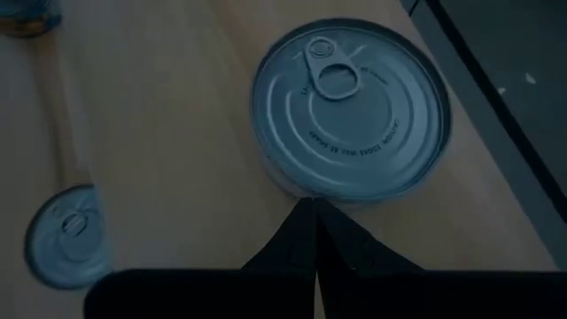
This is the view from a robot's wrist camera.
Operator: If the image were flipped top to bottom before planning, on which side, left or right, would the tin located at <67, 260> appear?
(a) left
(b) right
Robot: (a) left
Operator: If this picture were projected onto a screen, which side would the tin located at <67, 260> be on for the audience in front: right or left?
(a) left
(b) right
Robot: (a) left
